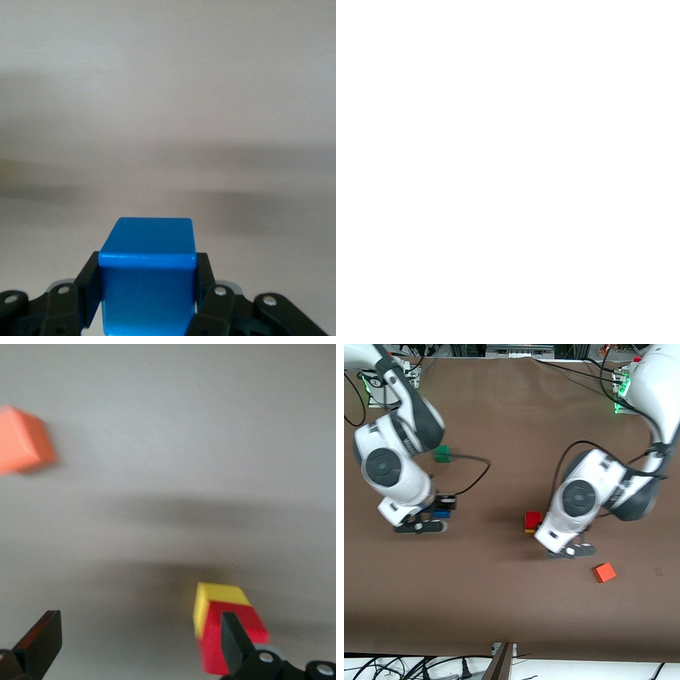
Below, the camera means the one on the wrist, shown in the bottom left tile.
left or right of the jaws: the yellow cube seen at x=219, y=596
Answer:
right
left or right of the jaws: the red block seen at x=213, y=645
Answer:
right
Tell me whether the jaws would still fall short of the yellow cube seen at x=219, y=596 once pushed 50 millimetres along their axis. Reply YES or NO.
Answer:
YES
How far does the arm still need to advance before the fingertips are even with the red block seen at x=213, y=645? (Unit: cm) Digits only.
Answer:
8.1
